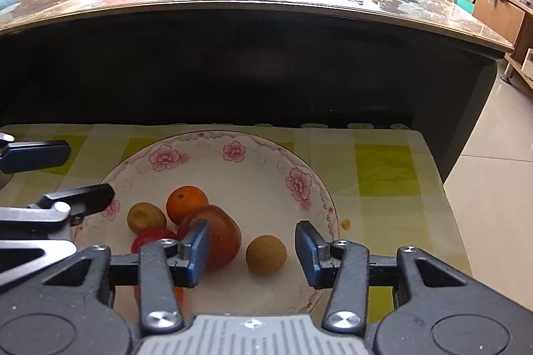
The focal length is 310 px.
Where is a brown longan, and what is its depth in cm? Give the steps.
Pixel: (265, 254)
Edge pixels: (246, 258), (287, 252)
Span in pixels = sqrt((287 - 246)**2 + (258 - 252)**2) = 41 px
True span ~ 2.6 cm
Depth = focal length * true span / span in pixels = 310 * 2.6 / 41 = 19.7 cm
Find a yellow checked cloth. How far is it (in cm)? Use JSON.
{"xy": [379, 162], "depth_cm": 25.8}
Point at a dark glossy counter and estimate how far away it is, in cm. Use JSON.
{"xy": [233, 3], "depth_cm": 21.0}
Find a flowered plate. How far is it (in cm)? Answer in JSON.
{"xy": [250, 153], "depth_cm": 24.8}
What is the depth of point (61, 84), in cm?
28.1
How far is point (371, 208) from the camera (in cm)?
22.9
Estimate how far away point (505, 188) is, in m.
0.618
